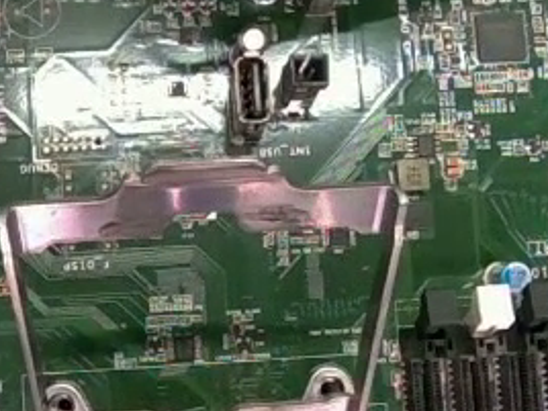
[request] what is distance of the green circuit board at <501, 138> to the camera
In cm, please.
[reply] 18.6 cm
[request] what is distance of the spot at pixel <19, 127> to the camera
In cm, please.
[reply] 17.0 cm
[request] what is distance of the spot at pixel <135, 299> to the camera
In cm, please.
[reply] 16.7 cm
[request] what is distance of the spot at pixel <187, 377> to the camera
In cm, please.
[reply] 16.5 cm
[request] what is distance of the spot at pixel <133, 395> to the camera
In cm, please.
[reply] 16.3 cm
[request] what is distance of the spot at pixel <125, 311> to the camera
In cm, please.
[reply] 16.6 cm
